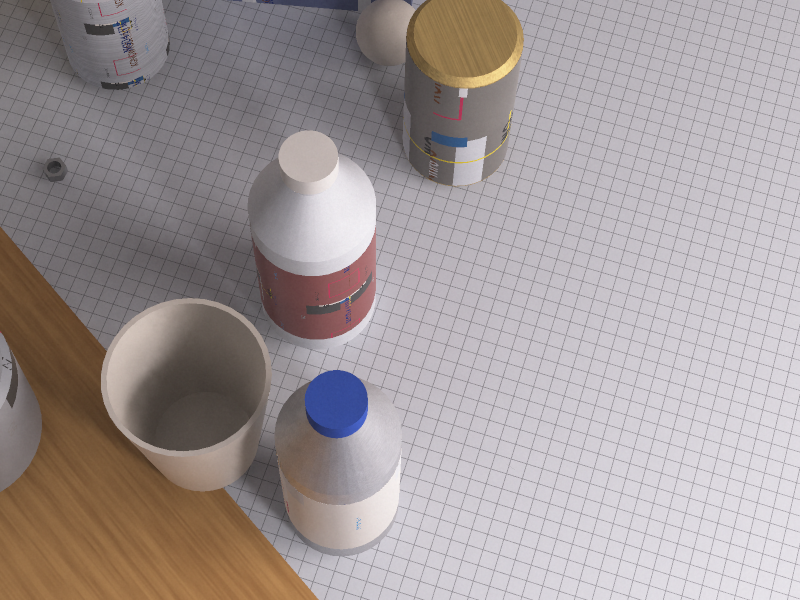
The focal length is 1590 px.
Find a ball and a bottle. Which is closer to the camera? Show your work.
Ball: pixel (384, 31), depth ≈ 98.8 cm
Bottle: pixel (314, 242), depth ≈ 82.6 cm
Comparison: 82.6 < 98.8
Closer to the camera: bottle
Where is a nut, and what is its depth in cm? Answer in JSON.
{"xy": [52, 164], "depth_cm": 98.6}
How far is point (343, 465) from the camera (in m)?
0.776
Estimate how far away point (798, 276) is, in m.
0.966
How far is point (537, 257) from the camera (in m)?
0.968
